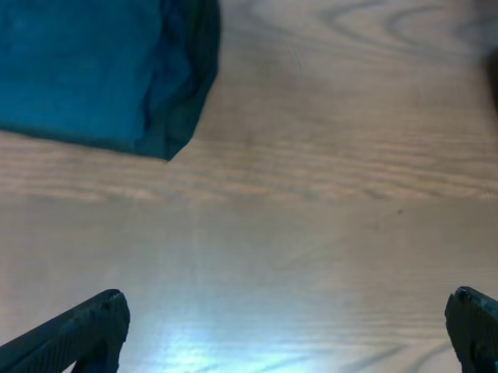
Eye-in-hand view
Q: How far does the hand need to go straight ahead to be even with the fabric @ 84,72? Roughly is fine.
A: Looks like 262 mm.
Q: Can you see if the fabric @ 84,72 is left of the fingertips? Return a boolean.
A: true
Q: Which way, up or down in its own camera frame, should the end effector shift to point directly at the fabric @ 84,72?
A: The answer is up.
